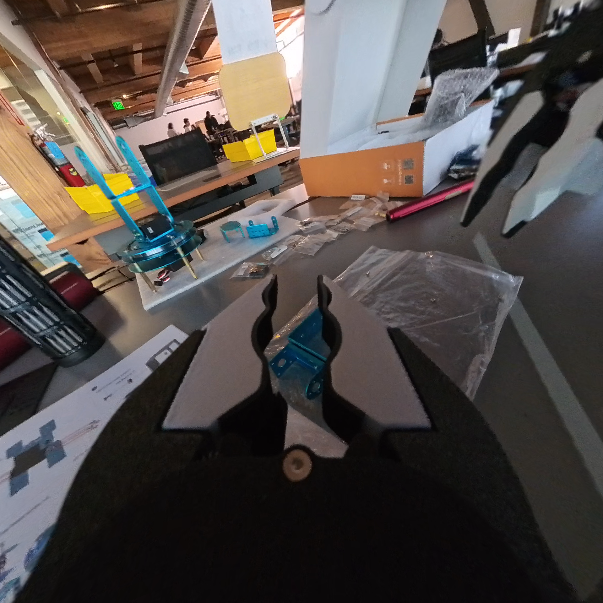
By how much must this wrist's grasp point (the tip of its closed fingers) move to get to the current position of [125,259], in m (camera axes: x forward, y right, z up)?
(0.228, -0.265, 0.049)

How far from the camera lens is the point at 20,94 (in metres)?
2.751

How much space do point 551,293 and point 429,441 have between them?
25.1 cm

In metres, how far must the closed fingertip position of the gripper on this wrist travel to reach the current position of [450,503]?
0.121

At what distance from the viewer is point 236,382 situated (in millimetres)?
73

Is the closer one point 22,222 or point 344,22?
point 344,22

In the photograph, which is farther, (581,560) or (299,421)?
(299,421)

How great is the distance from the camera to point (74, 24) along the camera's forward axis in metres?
4.227

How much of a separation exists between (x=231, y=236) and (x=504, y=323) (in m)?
0.474

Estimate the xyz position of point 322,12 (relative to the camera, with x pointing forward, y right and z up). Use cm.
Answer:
(38.1, 3.1, 43.6)

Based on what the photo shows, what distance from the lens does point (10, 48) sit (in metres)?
3.191

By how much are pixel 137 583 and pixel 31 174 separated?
2.791 metres

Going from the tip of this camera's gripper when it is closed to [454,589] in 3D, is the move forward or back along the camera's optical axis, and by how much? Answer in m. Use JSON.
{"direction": "back", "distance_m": 0.115}

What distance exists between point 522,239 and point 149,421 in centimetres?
38.1

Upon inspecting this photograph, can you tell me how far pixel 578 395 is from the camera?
0.515 feet

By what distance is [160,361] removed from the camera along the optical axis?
11.15 inches

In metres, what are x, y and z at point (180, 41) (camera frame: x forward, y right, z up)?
(4.853, -2.317, 4.986)

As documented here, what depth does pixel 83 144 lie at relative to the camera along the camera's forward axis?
14.148ft

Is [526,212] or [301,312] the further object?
[301,312]

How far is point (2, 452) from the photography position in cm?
22.7

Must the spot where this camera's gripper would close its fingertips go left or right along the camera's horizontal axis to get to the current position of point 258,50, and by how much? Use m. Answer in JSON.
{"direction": "left", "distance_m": 0.185}

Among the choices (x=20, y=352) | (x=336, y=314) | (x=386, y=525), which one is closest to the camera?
(x=386, y=525)

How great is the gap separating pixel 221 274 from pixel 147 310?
12.2 cm

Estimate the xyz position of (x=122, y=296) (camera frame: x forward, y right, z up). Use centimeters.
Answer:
(44.5, -31.5, 0.9)

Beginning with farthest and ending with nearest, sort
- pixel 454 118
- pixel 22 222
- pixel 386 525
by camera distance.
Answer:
1. pixel 22 222
2. pixel 454 118
3. pixel 386 525

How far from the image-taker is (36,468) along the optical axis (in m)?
0.209

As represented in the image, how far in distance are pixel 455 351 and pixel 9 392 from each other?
494mm
